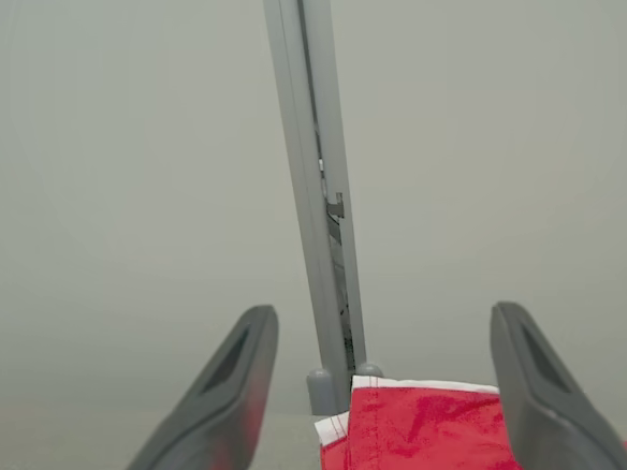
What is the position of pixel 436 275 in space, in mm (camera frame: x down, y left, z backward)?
(54, -164, -694)

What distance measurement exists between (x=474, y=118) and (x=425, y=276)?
21.4 centimetres

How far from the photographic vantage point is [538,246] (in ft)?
2.11

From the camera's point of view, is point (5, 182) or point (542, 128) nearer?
point (542, 128)

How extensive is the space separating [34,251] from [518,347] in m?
0.88

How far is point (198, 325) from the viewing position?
0.80 m

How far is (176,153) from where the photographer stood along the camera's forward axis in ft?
2.43

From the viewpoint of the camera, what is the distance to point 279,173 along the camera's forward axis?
710 millimetres

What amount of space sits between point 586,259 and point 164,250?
0.58m

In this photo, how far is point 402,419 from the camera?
0.30 m

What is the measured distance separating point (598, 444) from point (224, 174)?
27.10 inches

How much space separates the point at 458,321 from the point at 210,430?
667 millimetres

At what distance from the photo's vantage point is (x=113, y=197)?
784mm

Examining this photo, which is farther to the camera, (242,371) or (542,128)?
(542,128)

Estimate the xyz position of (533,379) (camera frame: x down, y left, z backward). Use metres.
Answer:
(0.024, -0.037, -0.083)

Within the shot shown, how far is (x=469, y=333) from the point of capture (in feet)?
2.31

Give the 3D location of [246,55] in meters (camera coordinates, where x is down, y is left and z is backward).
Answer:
(-0.222, 0.082, -0.681)

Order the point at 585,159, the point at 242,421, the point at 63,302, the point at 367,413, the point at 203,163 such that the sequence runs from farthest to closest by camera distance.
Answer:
the point at 63,302, the point at 203,163, the point at 585,159, the point at 367,413, the point at 242,421

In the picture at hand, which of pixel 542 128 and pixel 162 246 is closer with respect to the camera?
pixel 542 128

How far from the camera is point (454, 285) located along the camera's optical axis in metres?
0.69

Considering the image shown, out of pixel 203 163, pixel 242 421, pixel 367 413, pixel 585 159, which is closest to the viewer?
pixel 242 421

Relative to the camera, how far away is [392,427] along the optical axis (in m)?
0.30

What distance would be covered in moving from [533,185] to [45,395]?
2.762 ft
